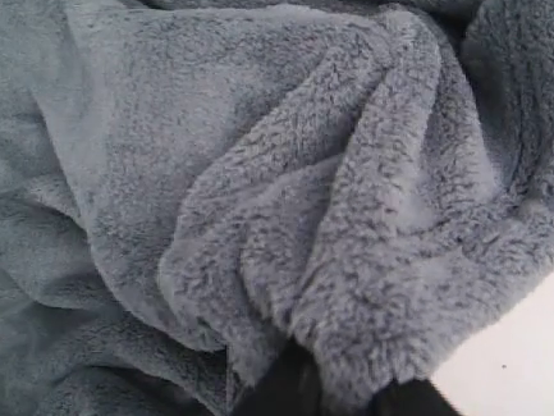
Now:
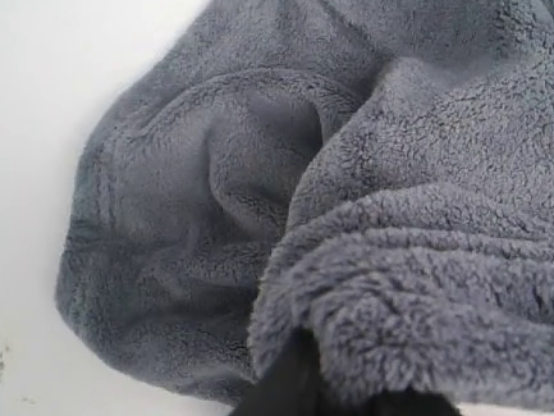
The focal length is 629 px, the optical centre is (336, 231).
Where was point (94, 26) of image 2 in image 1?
out of view
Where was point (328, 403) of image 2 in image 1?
on the gripper
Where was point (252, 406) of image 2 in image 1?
on the gripper
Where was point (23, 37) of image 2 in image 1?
out of view
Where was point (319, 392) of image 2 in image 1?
on the gripper
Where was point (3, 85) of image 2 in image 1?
out of view
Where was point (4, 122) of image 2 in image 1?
out of view
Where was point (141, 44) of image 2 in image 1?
out of view
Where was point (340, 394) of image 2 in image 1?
on the gripper
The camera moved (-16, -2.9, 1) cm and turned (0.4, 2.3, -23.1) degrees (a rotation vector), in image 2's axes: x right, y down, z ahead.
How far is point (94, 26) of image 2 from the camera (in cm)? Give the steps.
In image 1: out of view, so can't triangulate
Depth: about 33.4 cm
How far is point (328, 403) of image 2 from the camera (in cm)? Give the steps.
In image 1: it moves with the camera, so can't triangulate
Depth: about 8.7 cm
